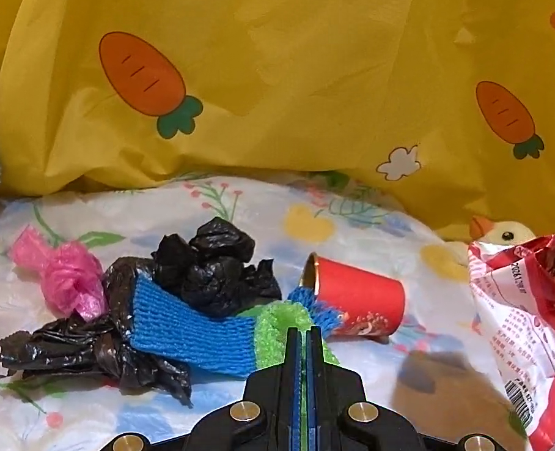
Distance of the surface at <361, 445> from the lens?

About 2.7in from the camera.

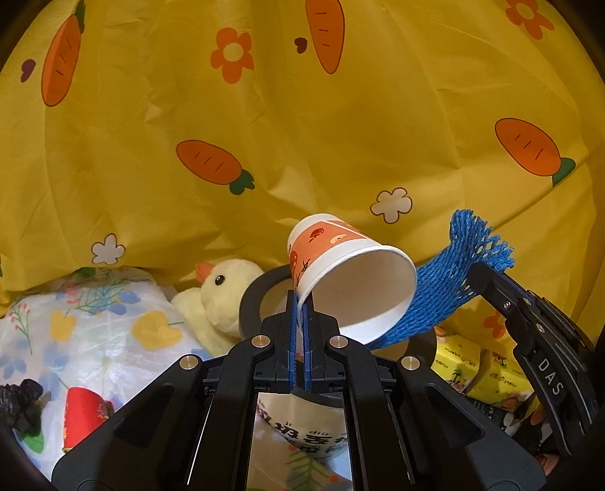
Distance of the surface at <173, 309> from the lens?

About 12.6in from the camera.

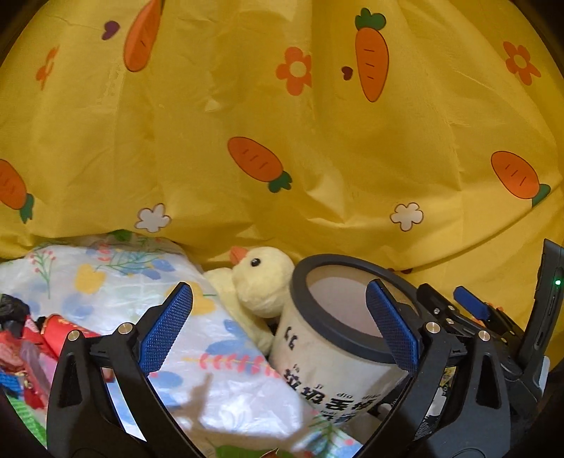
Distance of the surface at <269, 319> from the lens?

About 15.5in from the camera.

